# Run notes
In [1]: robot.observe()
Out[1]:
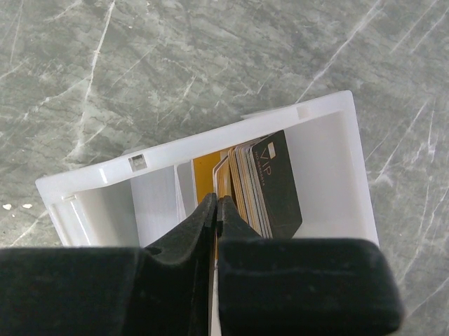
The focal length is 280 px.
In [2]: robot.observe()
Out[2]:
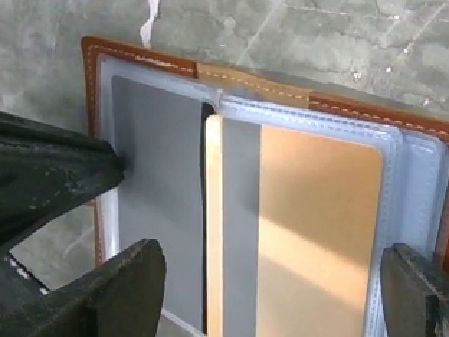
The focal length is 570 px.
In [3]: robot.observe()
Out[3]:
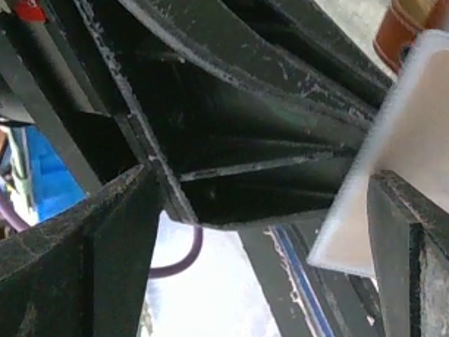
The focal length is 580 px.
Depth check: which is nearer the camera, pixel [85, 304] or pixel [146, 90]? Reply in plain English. pixel [85, 304]
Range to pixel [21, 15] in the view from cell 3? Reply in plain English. It's roughly 126 mm from the lens.
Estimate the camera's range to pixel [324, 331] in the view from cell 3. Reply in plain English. Pixel [324, 331] in the view from cell 3 sits about 307 mm away.
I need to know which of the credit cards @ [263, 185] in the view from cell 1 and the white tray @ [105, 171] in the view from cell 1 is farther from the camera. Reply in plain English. The credit cards is further away.
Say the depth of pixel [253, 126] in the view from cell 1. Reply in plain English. Maybe 152 mm.
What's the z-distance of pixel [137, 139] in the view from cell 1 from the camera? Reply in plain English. 198 mm.
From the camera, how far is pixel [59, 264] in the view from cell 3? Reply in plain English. Somewhere near 91 mm.
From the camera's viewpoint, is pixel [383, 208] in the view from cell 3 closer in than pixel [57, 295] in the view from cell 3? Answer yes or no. no
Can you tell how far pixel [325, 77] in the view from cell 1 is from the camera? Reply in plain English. Depth: 242 mm.
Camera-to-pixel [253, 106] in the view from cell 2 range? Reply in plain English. Maybe 167 mm.
